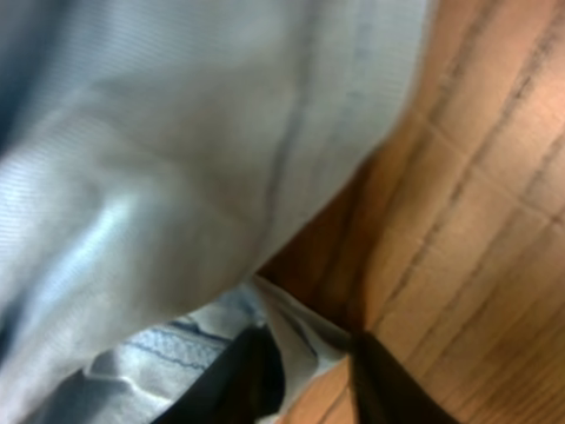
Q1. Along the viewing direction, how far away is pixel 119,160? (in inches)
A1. 2.4

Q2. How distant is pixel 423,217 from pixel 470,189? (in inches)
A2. 0.4

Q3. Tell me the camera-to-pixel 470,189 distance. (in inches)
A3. 2.9

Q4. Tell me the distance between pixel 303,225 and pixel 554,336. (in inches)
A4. 2.7

